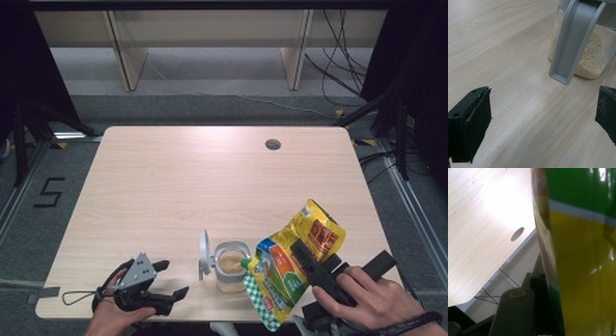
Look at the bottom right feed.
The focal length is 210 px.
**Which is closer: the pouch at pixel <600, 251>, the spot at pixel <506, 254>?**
the pouch at pixel <600, 251>

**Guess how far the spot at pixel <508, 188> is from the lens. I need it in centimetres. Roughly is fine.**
40 cm

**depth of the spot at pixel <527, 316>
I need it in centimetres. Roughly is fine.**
6 cm

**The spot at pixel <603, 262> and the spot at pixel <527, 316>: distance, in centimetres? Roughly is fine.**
3 cm

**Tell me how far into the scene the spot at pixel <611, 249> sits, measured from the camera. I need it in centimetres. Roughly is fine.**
6 cm

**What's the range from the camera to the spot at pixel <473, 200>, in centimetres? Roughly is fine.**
36 cm

